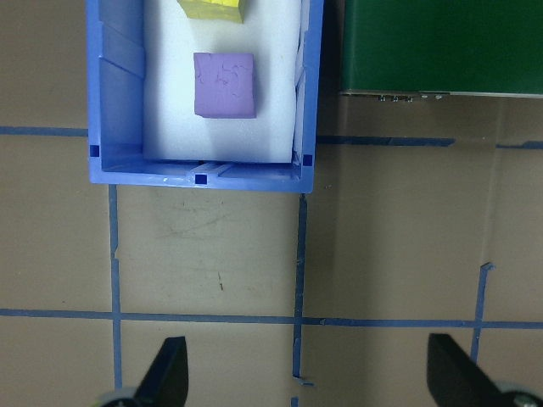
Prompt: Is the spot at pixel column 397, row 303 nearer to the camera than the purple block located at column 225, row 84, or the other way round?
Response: The closer one is the purple block located at column 225, row 84.

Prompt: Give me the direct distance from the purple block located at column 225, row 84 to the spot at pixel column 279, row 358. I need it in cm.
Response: About 36.0 centimeters apart.

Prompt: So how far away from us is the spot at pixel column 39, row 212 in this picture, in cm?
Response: Somewhere near 50.1 centimeters.

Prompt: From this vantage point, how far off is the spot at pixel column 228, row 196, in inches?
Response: Roughly 19.5 inches.

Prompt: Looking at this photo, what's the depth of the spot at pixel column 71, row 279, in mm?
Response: Roughly 515 millimeters from the viewpoint.

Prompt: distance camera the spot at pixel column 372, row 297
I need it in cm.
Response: 51.3 centimeters, roughly.

